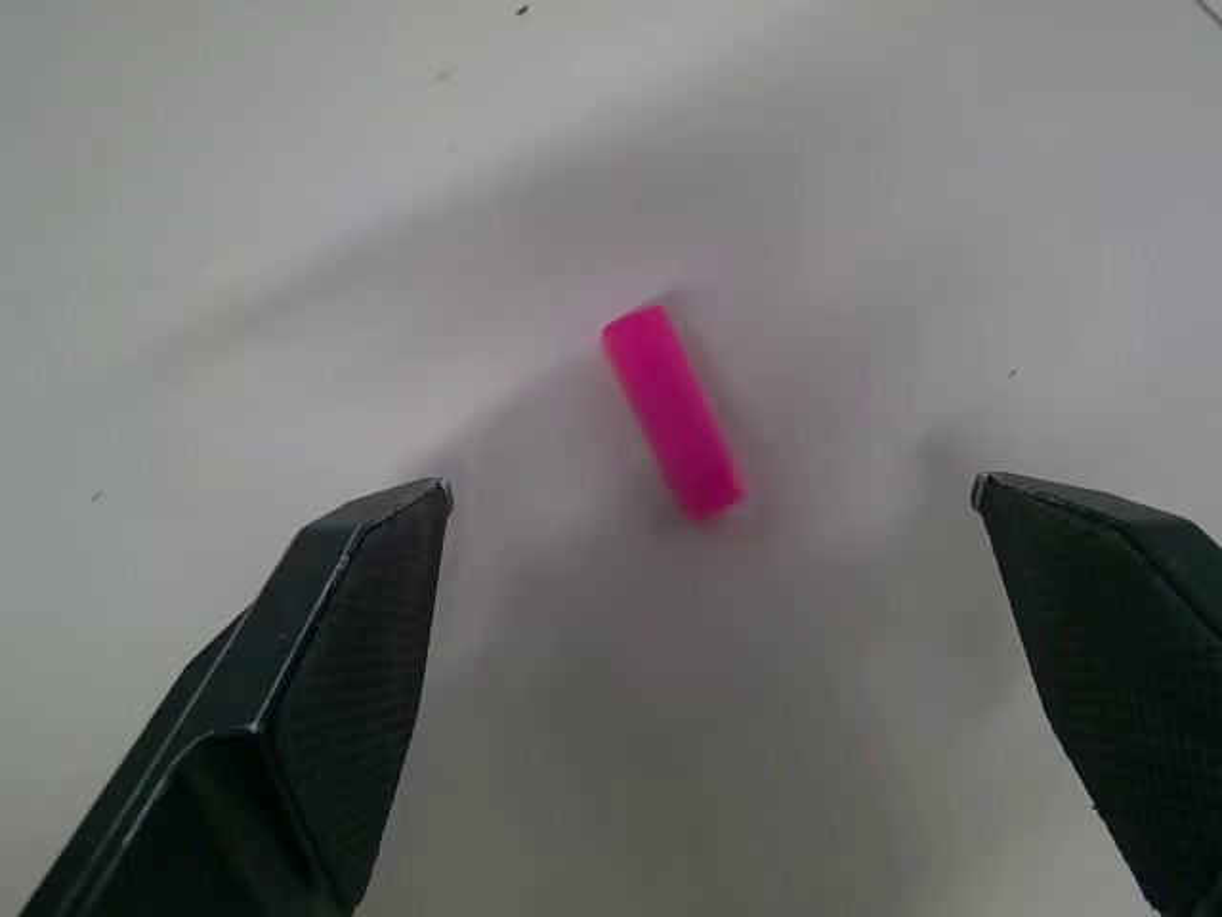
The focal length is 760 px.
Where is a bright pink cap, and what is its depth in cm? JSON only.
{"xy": [642, 344], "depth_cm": 11.0}
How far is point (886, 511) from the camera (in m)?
0.115
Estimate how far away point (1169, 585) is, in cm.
6.6
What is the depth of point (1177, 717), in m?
0.064
